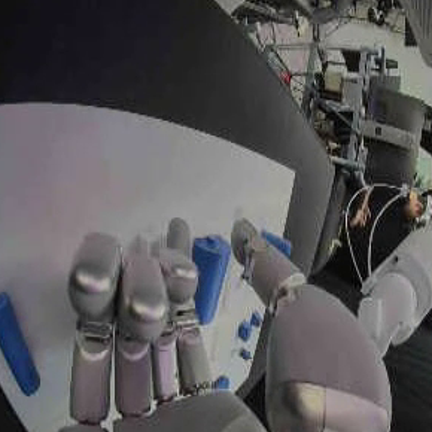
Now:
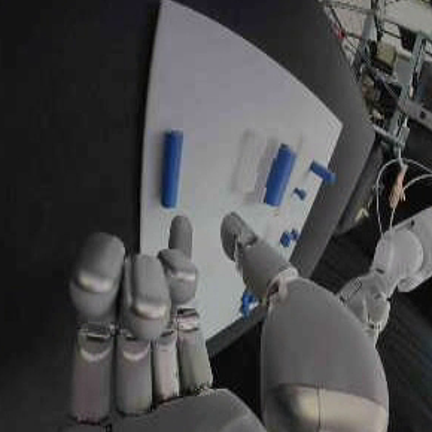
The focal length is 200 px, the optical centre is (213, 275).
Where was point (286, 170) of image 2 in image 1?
[213, 277]
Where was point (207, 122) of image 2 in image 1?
[64, 260]
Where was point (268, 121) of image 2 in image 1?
[176, 213]
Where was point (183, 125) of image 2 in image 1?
[26, 279]
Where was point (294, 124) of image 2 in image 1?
[223, 200]
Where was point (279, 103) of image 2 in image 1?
[189, 181]
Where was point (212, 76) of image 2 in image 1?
[50, 191]
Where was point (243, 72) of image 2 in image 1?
[107, 160]
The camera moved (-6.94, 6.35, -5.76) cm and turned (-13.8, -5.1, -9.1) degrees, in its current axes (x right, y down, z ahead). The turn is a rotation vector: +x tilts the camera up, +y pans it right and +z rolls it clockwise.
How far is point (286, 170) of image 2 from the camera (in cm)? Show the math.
In image 1: (213, 277)
Lens distortion: too large to triangulate
Estimated depth ~ 21.7 cm
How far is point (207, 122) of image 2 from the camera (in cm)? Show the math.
In image 1: (64, 260)
Lens distortion: too large to triangulate
Estimated depth ~ 15.6 cm
